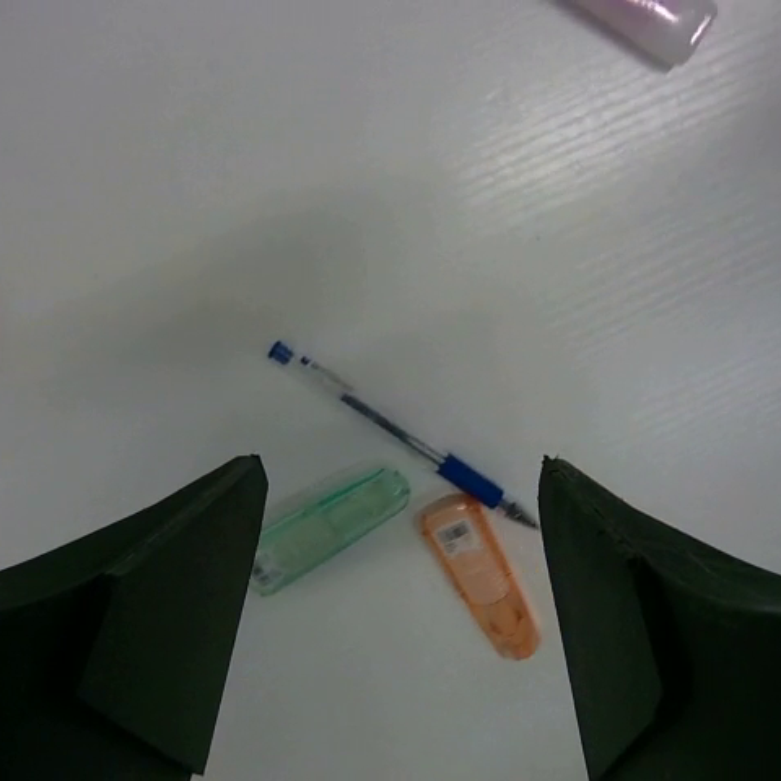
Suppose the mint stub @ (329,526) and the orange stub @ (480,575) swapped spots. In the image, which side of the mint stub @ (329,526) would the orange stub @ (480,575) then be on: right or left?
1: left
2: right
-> 1
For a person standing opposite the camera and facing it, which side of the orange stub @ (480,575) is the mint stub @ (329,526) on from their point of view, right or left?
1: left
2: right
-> 2
